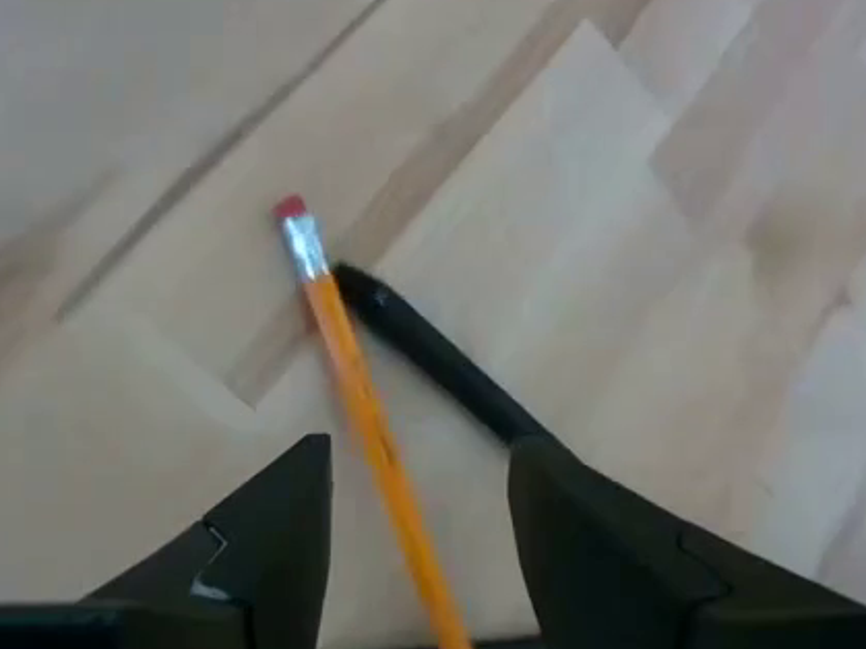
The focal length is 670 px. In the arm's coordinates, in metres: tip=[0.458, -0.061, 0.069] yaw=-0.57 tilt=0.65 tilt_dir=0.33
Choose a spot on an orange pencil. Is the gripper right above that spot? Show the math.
Orange pencil: pixel (354, 352)
Going straight down, the gripper lands at: (305, 459)
Error right in the image ≈ 0.009 m
Error up in the image ≈ 0.025 m
Image right, in the arm's axes = (cos(yaw), sin(yaw)) = (cos(-0.57), sin(-0.57)) = (0.842, -0.540)
Image up, in the arm's axes = (-sin(yaw), cos(yaw)) = (0.540, 0.842)
Move = error right × image right + error up × image up = 0.009 × (0.842, -0.540) + 0.025 × (0.540, 0.842) = (0.021, 0.016) m
Goal = tip + move = (0.458, -0.061) + (0.021, 0.016) = (0.479, -0.045) m
Distance to move = √(0.021² + 0.016²) = 0.026 m
Lined up (within 0.02 m)? 0.026 ≥ 0.02, so no
